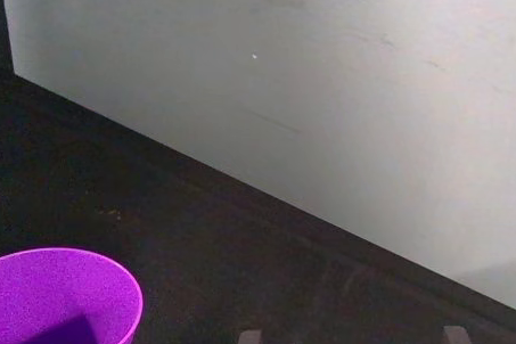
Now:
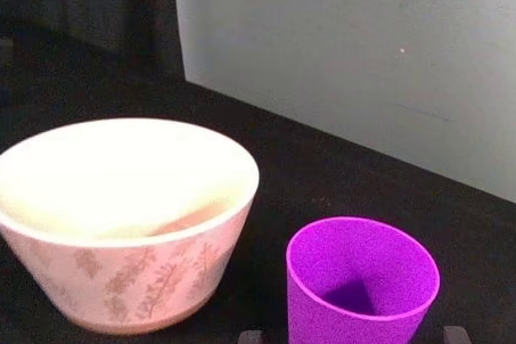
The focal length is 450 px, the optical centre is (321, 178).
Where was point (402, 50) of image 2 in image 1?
[254, 57]
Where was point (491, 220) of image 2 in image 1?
[297, 240]
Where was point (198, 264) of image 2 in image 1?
out of view
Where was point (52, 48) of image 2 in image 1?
out of view
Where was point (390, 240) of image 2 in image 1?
[111, 275]
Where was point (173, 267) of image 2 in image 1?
out of view
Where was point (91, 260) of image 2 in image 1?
out of view
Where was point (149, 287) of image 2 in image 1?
out of view
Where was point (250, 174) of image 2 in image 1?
out of view
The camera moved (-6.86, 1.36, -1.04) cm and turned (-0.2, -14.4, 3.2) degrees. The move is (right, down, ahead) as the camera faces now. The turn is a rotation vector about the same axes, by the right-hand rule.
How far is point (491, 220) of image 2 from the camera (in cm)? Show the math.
Same point in image 1: (297, 240)
Lens distortion: small
Corrected for the turn = (297, 240) rotated by (0.2, 14.4, -3.2) degrees = (415, 238)
Disparity in x = 415 - 491 = -76 px
Pixels from centre = 415 - 321 = 94 px
Depth = (focal length × move right - pixels from centre × move ahead) / disparity = (450 × (-6.86) - 94 × (-1.04)) / (-76) = (-3087 - (-97.76)) / (-76) = -2989.24 / (-76) = 39.3 cm
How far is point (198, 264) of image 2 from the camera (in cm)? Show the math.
Same point in image 1: out of view, so can't triangulate
Depth by eye ≈ 21.7 cm
